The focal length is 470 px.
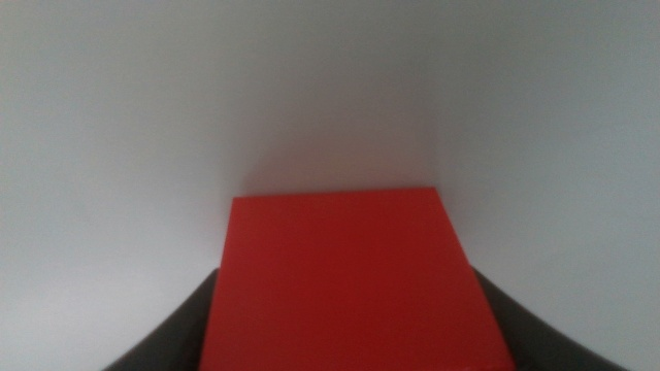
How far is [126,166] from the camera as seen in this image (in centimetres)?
10.9

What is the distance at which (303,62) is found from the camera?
0.313ft

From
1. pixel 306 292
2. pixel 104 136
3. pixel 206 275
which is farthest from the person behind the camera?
pixel 206 275

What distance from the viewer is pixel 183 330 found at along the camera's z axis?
0.287 feet

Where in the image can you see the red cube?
(349, 283)

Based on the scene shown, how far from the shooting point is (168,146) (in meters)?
0.107

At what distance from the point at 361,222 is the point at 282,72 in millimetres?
36

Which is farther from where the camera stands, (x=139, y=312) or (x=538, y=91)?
(x=139, y=312)

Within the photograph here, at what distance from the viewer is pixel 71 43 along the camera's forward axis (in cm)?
9.1

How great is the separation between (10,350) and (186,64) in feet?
0.362

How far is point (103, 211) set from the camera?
11.6cm

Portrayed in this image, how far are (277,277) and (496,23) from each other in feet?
0.215

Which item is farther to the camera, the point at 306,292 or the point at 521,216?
the point at 521,216

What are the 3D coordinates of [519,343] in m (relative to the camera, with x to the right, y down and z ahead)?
(0.031, 0.026, 0.079)

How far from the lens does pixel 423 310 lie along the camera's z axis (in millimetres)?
80

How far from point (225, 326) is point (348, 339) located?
2.1cm

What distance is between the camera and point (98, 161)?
0.108m

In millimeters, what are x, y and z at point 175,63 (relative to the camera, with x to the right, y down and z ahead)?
(-32, -25, 95)
